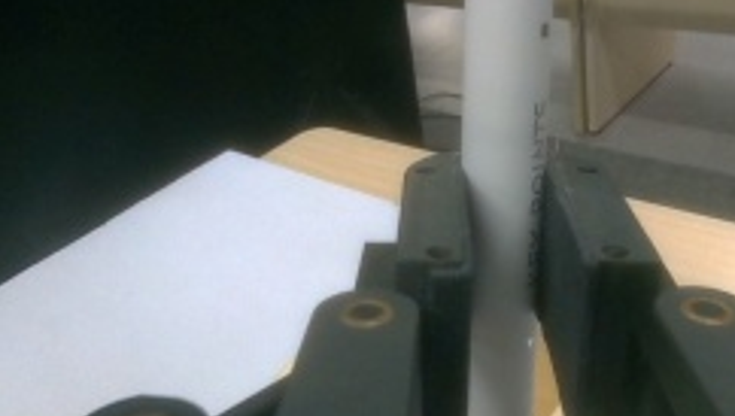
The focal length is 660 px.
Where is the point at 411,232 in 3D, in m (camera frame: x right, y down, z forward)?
(0.006, 0.003, 0.081)

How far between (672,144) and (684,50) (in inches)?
26.70

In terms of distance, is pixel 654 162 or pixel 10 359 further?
pixel 654 162

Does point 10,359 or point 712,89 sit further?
point 712,89

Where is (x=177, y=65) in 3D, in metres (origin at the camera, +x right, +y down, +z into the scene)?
(-0.285, -0.219, 1.030)

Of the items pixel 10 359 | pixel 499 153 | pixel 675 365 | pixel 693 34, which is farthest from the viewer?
pixel 693 34

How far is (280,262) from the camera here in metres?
0.44

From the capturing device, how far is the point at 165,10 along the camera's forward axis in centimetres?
98.9

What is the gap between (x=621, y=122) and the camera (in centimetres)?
187.4

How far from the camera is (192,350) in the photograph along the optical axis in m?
0.39

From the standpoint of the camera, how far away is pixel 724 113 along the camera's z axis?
180.9cm

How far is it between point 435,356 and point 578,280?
0.02 m

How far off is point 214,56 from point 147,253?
0.66 metres

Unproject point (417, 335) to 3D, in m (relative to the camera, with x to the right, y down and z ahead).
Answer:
(0.005, 0.013, 0.069)

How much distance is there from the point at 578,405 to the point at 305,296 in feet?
1.11

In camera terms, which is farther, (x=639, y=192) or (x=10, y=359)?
(x=639, y=192)

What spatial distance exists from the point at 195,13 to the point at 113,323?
0.72 metres

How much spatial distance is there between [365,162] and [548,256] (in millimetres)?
479

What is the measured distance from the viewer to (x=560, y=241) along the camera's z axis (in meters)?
0.08

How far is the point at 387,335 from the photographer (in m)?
0.07

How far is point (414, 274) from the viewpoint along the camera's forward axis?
0.07 metres

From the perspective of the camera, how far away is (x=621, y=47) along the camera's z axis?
1.80 m

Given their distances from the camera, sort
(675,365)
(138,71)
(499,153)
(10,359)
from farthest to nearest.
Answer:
(138,71) > (10,359) > (499,153) > (675,365)
